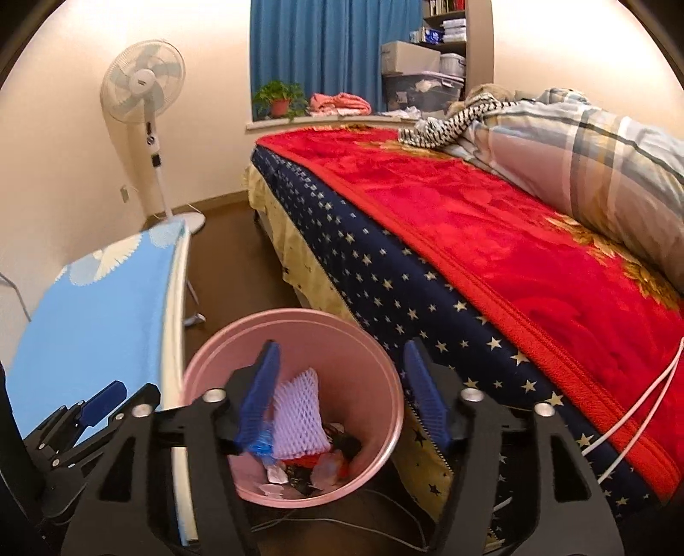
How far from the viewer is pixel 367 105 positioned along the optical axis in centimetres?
154.8

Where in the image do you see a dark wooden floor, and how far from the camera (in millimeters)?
(240, 240), 1206 millimeters

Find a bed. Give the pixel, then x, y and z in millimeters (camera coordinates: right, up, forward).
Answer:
(492, 240), at (146, 40, 224)

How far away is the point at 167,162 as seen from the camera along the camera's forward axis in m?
1.17

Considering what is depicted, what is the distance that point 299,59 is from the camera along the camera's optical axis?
1598 millimetres

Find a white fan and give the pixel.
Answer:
[148,94]

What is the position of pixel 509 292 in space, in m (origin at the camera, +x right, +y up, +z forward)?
(0.127, -0.008, 0.170)

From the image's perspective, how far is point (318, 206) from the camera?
1.230ft

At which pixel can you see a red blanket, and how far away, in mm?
(470,205), 285 mm

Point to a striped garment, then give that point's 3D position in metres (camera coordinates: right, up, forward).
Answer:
(443,131), at (0.301, 0.442, 0.644)

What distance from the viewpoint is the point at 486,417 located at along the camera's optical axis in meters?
0.06

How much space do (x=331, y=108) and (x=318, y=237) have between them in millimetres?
1577

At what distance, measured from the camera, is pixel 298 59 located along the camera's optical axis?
1588 mm

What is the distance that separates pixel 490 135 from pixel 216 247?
3.837ft

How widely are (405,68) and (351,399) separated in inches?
96.58

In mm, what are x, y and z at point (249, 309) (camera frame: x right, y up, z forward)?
(-309, -96, 841)

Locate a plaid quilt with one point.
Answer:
(599, 146)

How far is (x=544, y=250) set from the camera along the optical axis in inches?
8.00

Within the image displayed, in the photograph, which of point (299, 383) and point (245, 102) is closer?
point (299, 383)

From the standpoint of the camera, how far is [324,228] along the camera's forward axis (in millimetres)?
360

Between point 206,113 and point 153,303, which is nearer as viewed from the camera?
point 153,303

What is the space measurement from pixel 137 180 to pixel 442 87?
2.36m

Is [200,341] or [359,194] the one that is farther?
[200,341]
